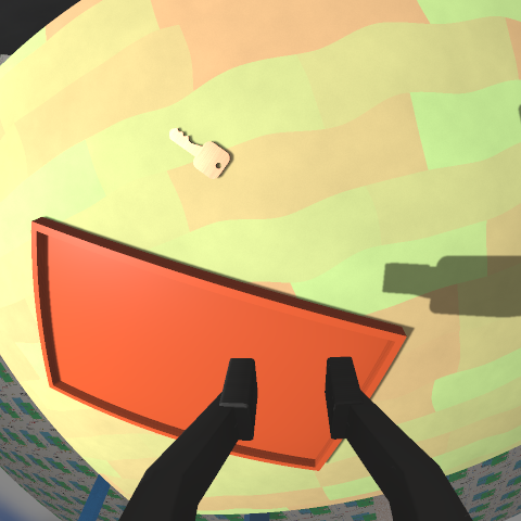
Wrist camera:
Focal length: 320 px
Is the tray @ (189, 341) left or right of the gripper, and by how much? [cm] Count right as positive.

-8.2

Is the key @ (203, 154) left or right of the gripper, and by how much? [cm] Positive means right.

-5.5

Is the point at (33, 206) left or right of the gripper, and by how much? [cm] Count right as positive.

-21.8

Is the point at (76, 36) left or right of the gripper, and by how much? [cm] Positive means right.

-15.9

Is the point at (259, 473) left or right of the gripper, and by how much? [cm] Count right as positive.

-3.8

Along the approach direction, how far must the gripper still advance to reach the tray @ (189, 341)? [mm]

111

